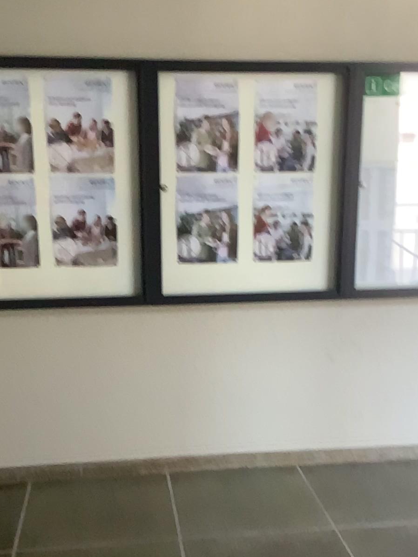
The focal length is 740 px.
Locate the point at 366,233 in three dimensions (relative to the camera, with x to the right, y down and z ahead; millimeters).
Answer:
(780, -221, 3678)

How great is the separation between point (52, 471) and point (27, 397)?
1.26 feet

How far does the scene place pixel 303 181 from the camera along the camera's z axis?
3590 millimetres

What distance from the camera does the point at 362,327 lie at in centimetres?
377

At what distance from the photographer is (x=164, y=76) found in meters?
3.41

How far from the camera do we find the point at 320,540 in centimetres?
305

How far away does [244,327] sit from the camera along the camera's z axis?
3683 millimetres

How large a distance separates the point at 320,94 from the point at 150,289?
1.23 m

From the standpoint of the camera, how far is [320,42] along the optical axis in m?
3.50

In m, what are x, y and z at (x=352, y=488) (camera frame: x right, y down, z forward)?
(0.69, 1.01, 3.52)

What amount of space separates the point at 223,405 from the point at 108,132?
1.45 m

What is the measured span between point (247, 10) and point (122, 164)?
901 mm

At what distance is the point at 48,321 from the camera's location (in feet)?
11.6

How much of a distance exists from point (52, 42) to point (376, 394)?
7.66 feet

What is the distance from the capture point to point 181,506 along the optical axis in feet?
11.0

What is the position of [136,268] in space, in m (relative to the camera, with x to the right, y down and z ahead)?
(-0.35, -0.05, 3.55)

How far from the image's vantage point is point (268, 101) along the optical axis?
350cm
